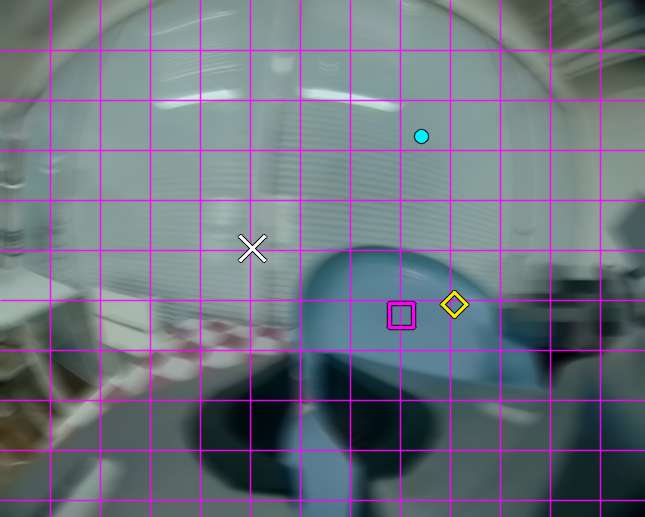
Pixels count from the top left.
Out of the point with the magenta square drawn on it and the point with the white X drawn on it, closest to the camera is the point with the magenta square drawn on it.
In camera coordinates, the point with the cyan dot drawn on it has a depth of 503 mm.
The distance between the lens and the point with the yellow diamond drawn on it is 185 mm.
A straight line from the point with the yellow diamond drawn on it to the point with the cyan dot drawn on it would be 570 mm long.
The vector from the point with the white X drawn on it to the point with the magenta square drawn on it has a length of 444 mm.
